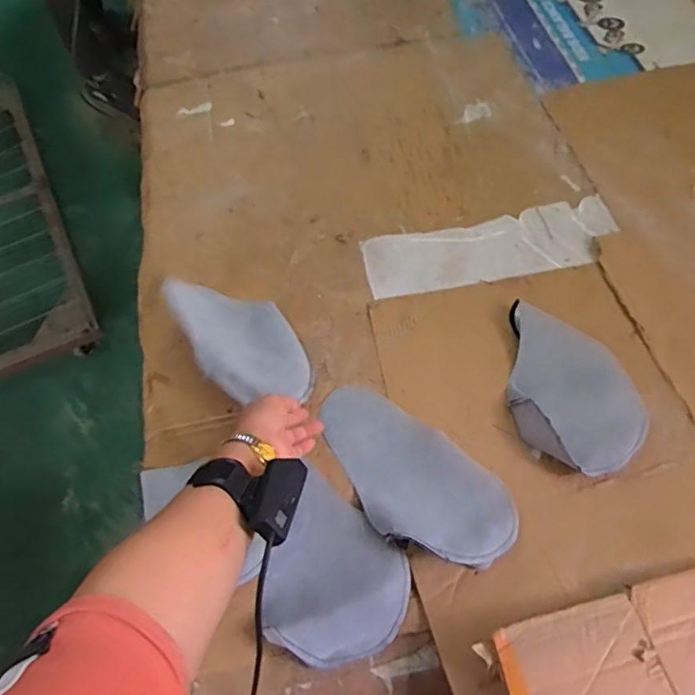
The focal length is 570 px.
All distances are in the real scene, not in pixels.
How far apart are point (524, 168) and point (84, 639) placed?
926 millimetres

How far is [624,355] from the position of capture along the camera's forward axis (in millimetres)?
783

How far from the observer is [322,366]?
0.80 metres

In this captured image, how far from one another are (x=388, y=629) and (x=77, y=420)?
4.349 ft

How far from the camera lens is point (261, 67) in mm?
1135

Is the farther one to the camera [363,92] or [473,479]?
[363,92]

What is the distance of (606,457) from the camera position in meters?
0.68

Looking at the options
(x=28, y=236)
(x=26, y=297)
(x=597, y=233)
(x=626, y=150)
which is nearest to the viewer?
(x=597, y=233)

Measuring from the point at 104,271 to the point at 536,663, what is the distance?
1.60m

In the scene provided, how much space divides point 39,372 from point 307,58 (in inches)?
45.88

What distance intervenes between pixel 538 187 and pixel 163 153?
2.186 ft

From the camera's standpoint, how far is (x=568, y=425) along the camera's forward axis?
705 millimetres

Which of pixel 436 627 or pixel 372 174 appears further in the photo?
pixel 372 174

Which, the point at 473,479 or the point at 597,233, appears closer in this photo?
the point at 473,479

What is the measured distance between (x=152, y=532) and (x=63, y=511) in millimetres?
1292

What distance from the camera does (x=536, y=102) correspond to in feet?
3.46

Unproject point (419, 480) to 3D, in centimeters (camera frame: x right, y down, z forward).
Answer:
(9.0, 16.6, 71.1)

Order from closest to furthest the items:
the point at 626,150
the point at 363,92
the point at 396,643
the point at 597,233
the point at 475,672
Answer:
the point at 475,672, the point at 396,643, the point at 597,233, the point at 626,150, the point at 363,92

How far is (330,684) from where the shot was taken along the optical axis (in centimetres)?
63.1

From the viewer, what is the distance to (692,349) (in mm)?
795

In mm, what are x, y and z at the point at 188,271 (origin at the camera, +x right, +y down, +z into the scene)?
(-243, -116, 874)

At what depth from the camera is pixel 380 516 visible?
2.197 ft

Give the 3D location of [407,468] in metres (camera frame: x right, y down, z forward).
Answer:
(0.076, 0.154, 0.723)
